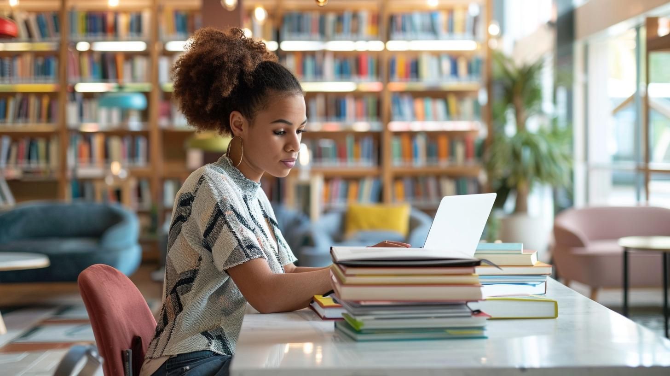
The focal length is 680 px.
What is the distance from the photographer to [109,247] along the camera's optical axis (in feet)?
17.1

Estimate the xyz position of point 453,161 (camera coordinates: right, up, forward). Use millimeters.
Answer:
(1263, 281, 7203)

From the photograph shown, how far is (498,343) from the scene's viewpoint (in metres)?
1.05

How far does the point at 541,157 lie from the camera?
6664 mm

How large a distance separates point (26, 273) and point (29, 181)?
2.69 meters

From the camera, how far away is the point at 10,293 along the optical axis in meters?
5.70

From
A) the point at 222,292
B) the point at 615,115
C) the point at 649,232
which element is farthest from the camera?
the point at 615,115

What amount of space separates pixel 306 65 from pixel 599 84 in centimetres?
296

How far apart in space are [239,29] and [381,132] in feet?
18.5

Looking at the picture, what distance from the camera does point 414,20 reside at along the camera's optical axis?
705 cm

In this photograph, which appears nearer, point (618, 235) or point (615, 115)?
point (618, 235)

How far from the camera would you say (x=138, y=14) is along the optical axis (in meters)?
7.16

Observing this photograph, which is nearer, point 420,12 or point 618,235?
point 618,235

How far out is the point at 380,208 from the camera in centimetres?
621

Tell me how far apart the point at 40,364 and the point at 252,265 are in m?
2.64

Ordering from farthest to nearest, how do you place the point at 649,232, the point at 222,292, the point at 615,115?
the point at 615,115
the point at 649,232
the point at 222,292

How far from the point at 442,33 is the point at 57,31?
406 cm

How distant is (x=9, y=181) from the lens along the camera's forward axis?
7.39 meters

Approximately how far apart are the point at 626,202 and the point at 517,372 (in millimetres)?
5923

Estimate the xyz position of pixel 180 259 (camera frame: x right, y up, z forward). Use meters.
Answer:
(-0.31, -0.14, 1.36)

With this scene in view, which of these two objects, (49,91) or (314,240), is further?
(49,91)

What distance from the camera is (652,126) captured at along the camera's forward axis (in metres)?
5.61

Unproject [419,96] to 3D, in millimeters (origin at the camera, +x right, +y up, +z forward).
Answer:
(920, 990, 7395)
